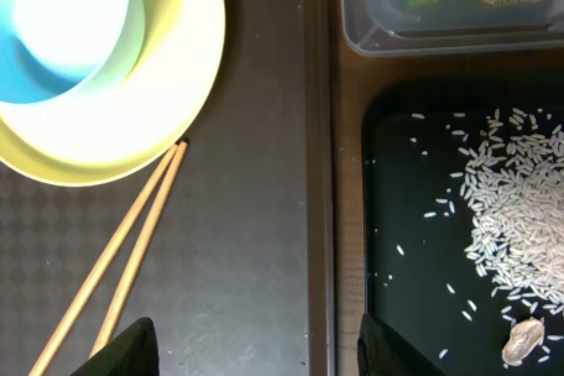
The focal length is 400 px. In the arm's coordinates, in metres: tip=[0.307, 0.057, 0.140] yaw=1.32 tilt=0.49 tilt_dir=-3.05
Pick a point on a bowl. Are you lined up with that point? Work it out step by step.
Bowl: pixel (40, 40)
Where the gripper would land: (293, 270)
Gap right in the picture ≈ -0.169 m
Gap up in the picture ≈ 0.150 m
Picture right, in the arm's axes = (cos(yaw), sin(yaw)) = (cos(1.32), sin(1.32)) = (0.248, 0.969)
Picture up, in the arm's axes = (-sin(yaw), cos(yaw)) = (-0.969, 0.248)
Move = gap right × picture right + gap up × picture up = -0.169 × (0.248, 0.969) + 0.150 × (-0.969, 0.248) = (-0.187, -0.127) m
Target = tip + move = (0.307, 0.057) + (-0.187, -0.127) = (0.120, -0.070) m
Length of the move = √((-0.187)² + (-0.127)²) = 0.226 m
Lined up (within 0.02 m)? 0.226 ≥ 0.02, so no
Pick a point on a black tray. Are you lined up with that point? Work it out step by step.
Black tray: pixel (406, 176)
Where the gripper would land: (293, 270)
Gap right in the picture ≈ 0.064 m
Gap up in the picture ≈ 0.057 m
Picture right, in the arm's axes = (cos(yaw), sin(yaw)) = (cos(1.32), sin(1.32)) = (0.248, 0.969)
Picture up, in the arm's axes = (-sin(yaw), cos(yaw)) = (-0.969, 0.248)
Move = gap right × picture right + gap up × picture up = 0.064 × (0.248, 0.969) + 0.057 × (-0.969, 0.248) = (-0.039, 0.076) m
Target = tip + move = (0.307, 0.057) + (-0.039, 0.076) = (0.268, 0.133) m
Length of the move = √((-0.039)² + 0.076²) = 0.085 m
Lined up (within 0.02 m)? 0.085 ≥ 0.02, so no
